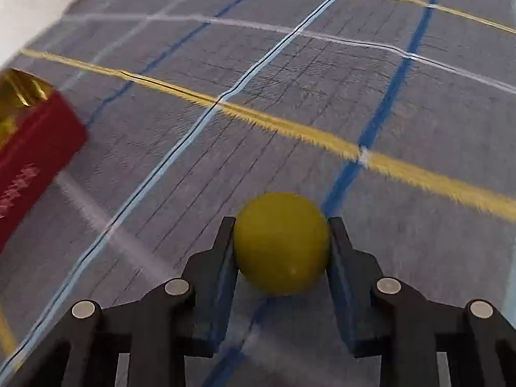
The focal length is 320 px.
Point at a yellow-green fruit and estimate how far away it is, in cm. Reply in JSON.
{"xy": [282, 231], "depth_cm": 9.8}
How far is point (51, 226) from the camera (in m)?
0.163
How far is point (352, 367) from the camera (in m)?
0.099
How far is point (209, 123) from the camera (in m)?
0.202
